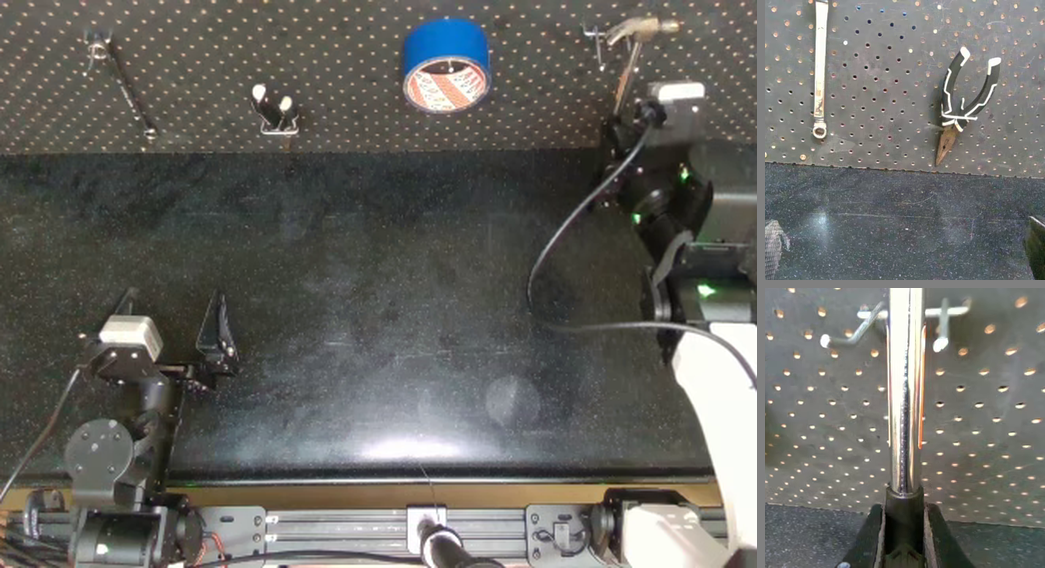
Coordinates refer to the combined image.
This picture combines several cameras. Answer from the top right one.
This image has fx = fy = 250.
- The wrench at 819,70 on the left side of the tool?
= yes
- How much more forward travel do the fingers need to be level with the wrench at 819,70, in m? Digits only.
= 0.227
